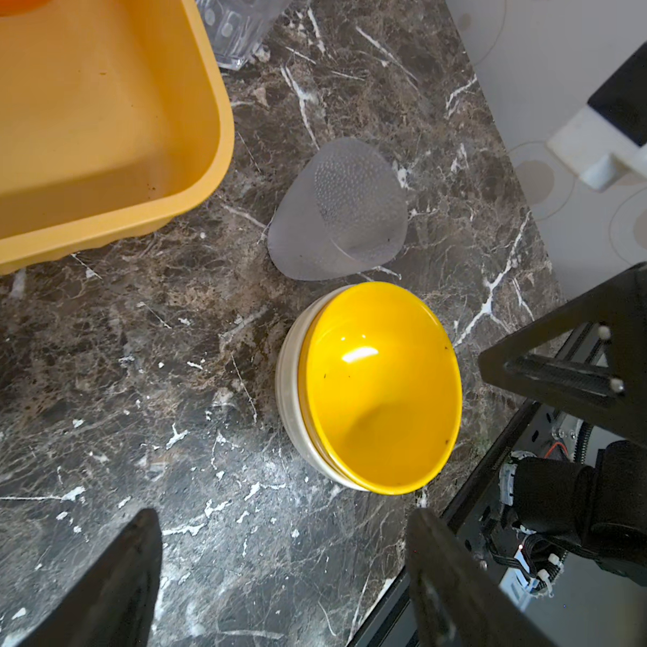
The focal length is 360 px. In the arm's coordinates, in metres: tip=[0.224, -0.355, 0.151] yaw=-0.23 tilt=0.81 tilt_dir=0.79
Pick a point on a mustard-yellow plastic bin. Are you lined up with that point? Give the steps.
Mustard-yellow plastic bin: at (20, 140)
Where the gripper would land if lowered vertically: (165, 461)
Gap right in the picture ~ -0.088 m
Gap up in the picture ~ 0.165 m
Picture right, in the arm's axes = (cos(yaw), sin(yaw)) = (cos(-0.23), sin(-0.23)) = (0.974, -0.228)
Picture up, in the arm's axes = (-sin(yaw), cos(yaw)) = (0.228, 0.974)
Move = gap right * picture right + gap up * picture up = -0.088 * (0.974, -0.228) + 0.165 * (0.228, 0.974) = (-0.048, 0.181) m
New position = tip + move = (0.224, -0.355) + (-0.048, 0.181) = (0.176, -0.174) m
Distance to move = sqrt((-0.048)**2 + 0.181**2) = 0.187 m
Lined up (within 0.02 m)? 0.187 >= 0.02, so no
